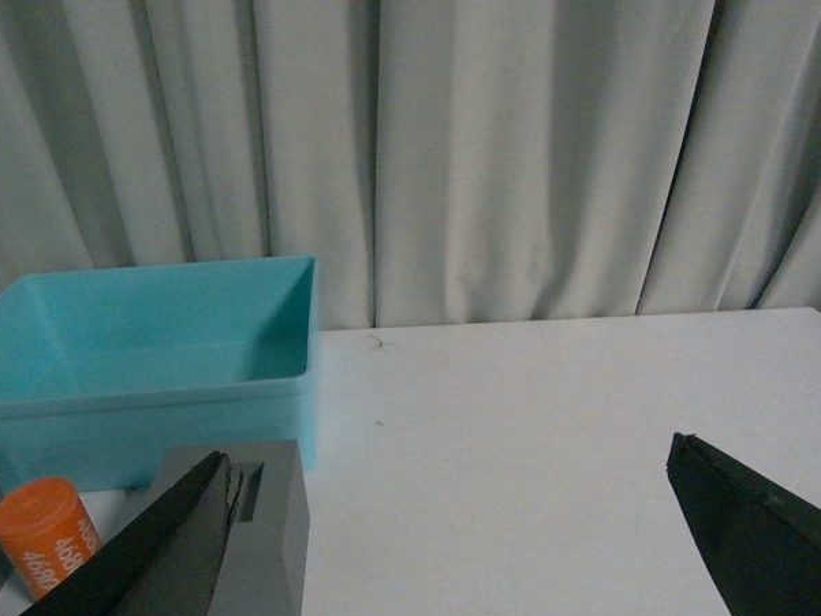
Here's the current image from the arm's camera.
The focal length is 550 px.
Where along the depth axis is the orange cylinder, counting from the camera, in cm? Roughly is fine.
32 centimetres
Along the gripper's pointing direction, would the rectangular-recess cube lie beyond a 20 centimetres advance?
no
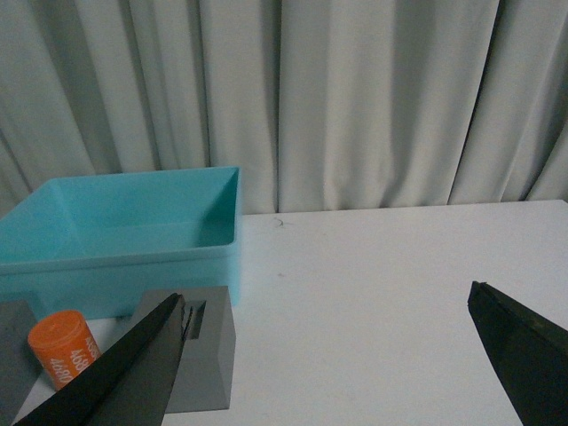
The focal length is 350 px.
Where along the depth axis is the cylinder at (x=62, y=349), counting from the camera, in cm? Roughly is fine.
32 centimetres
Along the gripper's pointing direction, would the box at (x=114, y=266) lie beyond a 17 centimetres advance?
yes
